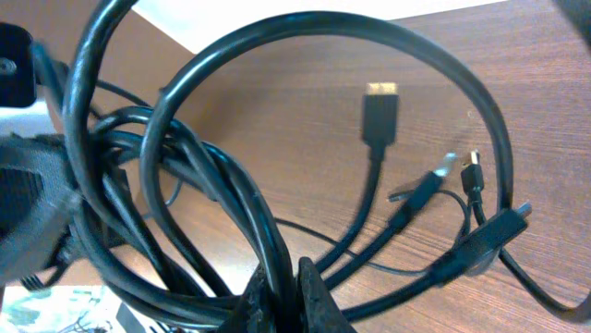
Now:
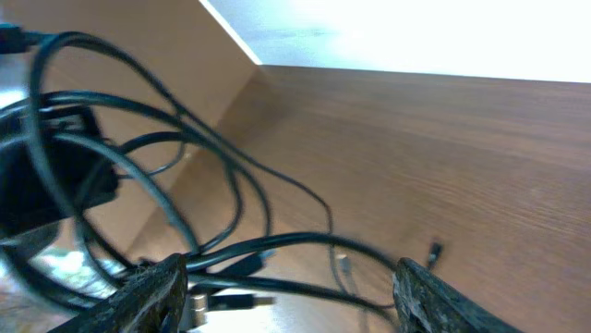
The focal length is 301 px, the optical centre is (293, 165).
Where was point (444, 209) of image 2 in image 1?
[395, 150]
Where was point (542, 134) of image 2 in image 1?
[468, 59]
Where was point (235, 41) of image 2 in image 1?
[165, 32]
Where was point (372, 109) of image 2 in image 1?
[313, 71]
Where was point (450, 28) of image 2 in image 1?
out of view
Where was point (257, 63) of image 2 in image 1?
[194, 51]
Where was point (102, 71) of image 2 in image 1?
hidden
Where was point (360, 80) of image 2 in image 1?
[297, 45]
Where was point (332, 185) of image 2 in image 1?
[290, 154]
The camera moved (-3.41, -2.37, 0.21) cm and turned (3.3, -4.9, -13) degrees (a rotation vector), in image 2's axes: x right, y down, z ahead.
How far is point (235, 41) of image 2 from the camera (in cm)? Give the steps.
Match in image 1: (165, 32)
Lens distortion: small
With the camera's turn undone = (165, 32) rotated by (-3.3, 4.9, 13) degrees = (226, 34)
Disparity in x = 226 − 235 = -9 px, too small to triangulate
Depth ≈ 102.6 cm
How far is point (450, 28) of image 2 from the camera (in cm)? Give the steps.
Match in image 1: out of view, so can't triangulate
Depth ≈ 50.9 cm
